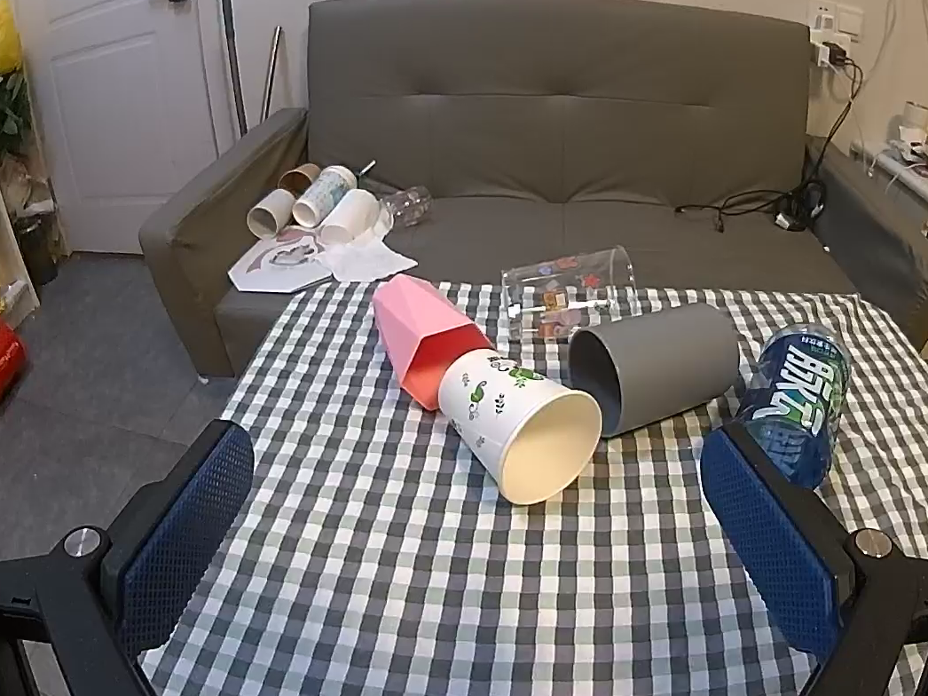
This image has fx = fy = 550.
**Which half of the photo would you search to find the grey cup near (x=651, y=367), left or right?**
right

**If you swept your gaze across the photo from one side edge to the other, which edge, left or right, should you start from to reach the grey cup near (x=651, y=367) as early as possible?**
right

